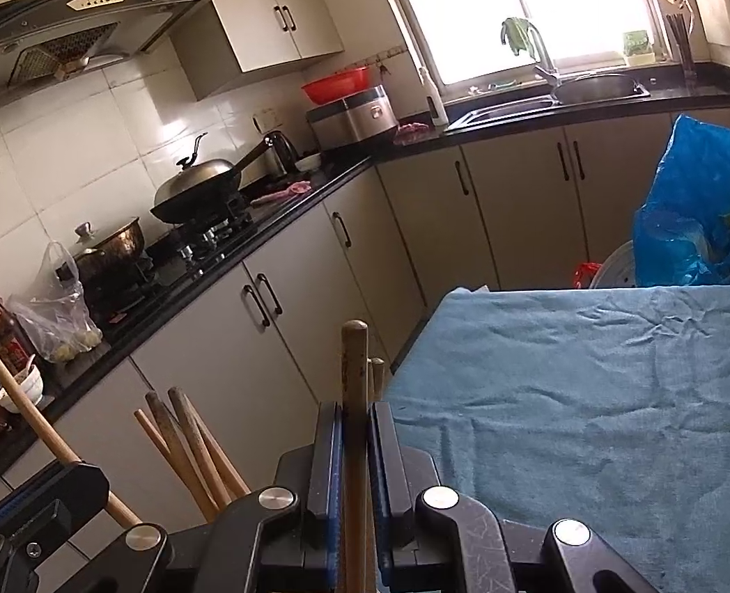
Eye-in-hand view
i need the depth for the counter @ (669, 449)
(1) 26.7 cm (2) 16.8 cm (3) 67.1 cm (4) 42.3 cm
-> 1
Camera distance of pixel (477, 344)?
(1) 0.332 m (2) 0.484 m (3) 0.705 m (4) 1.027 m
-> 2
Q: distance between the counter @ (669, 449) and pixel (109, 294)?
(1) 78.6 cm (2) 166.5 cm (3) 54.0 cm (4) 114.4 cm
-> 4
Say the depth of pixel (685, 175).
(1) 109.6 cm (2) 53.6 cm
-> 2
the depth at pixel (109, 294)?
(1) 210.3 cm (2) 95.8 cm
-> 2
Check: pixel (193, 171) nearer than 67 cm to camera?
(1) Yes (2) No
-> 2
